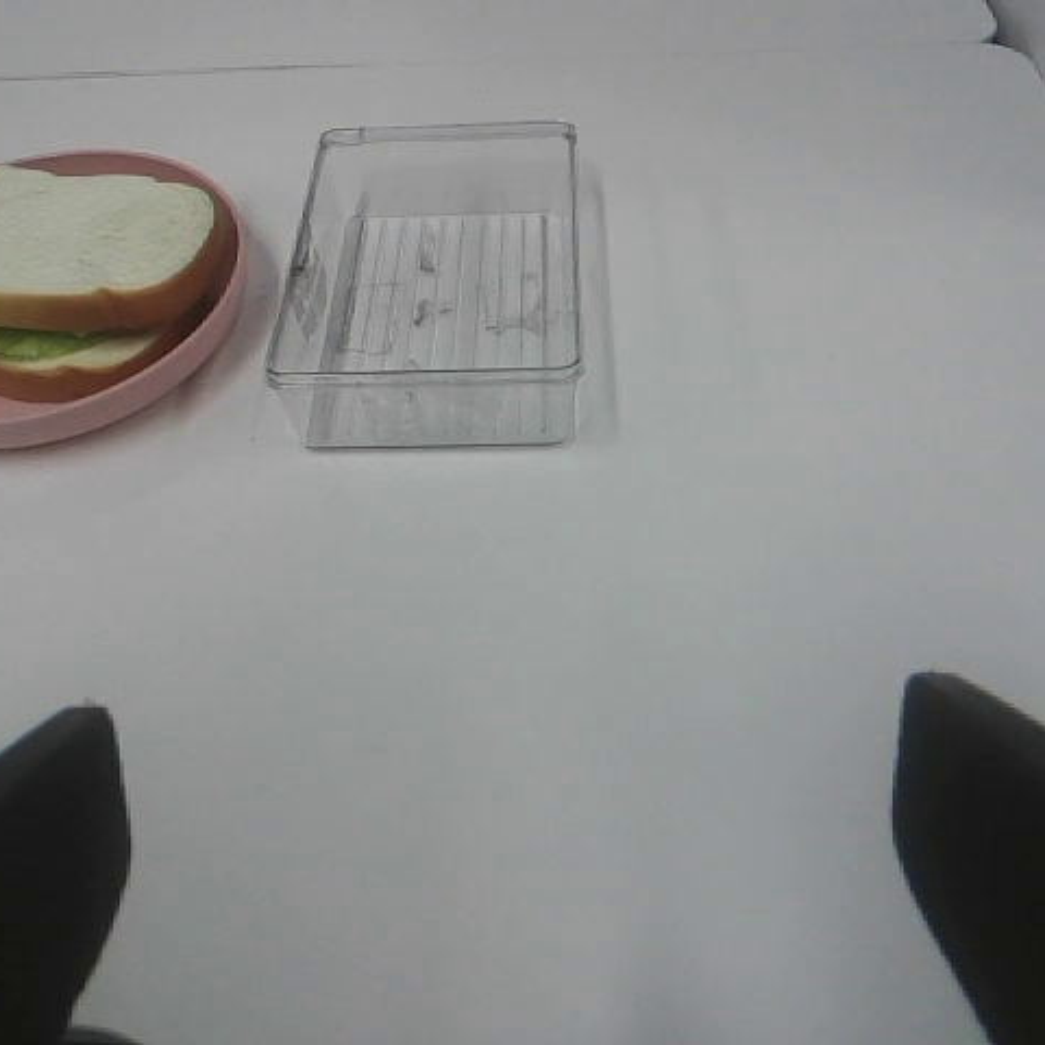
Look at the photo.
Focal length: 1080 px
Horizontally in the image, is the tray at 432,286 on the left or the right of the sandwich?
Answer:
right
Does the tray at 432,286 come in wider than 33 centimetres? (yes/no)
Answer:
no
